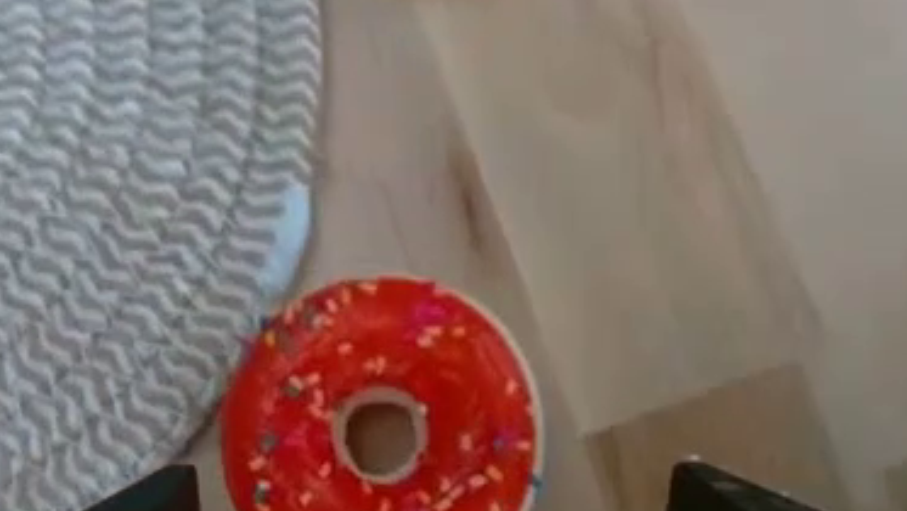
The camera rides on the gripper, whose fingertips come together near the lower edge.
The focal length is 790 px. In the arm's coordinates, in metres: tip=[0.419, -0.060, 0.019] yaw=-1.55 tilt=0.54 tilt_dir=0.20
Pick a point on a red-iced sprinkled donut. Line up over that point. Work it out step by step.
Red-iced sprinkled donut: at (382, 341)
Where the gripper would land: (449, 495)
Error right in the image: about -0.011 m
Error up in the image: about 0.023 m
Image right, in the arm's axes = (cos(yaw), sin(yaw)) = (cos(-1.55), sin(-1.55)) = (0.021, -1.000)
Image up, in the arm's axes = (-sin(yaw), cos(yaw)) = (1.000, 0.021)
Move = error right * image right + error up * image up = -0.011 * (0.021, -1.000) + 0.023 * (1.000, 0.021) = (0.023, 0.011) m
New position = tip + move = (0.419, -0.060) + (0.023, 0.011) = (0.442, -0.049) m
Length of the move = sqrt(0.023^2 + 0.011^2) = 0.025 m
Lined up before the move (within 0.02 m)? 0.025 >= 0.02, so no
